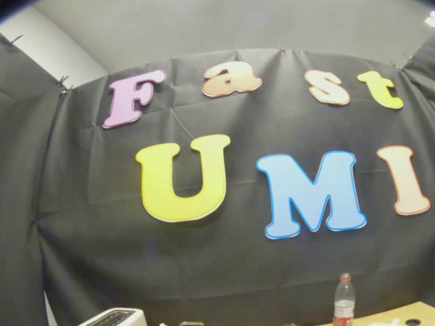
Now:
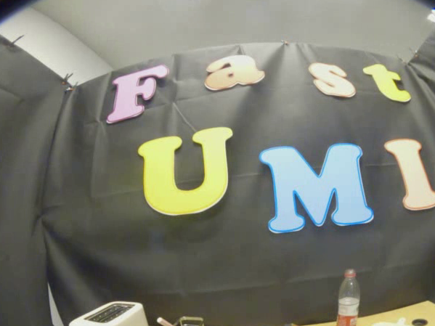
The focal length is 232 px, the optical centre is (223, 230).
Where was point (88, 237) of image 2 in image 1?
[86, 243]
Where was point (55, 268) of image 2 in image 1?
[51, 274]
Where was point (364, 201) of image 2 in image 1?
[358, 207]
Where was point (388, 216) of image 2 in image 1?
[380, 221]
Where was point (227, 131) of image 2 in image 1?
[225, 139]
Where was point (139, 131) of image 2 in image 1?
[137, 136]
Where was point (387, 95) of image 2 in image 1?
[380, 102]
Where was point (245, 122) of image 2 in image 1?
[242, 129]
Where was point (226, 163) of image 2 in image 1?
[224, 170]
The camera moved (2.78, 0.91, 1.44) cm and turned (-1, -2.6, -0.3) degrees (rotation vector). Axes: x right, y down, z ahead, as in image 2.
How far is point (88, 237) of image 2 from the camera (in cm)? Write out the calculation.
Match in image 1: (86, 243)
Lens distortion: too large to triangulate
Estimated depth ≈ 79.9 cm
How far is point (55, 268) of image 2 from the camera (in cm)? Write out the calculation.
Match in image 1: (51, 274)
Lens distortion: too large to triangulate
Estimated depth ≈ 79.8 cm
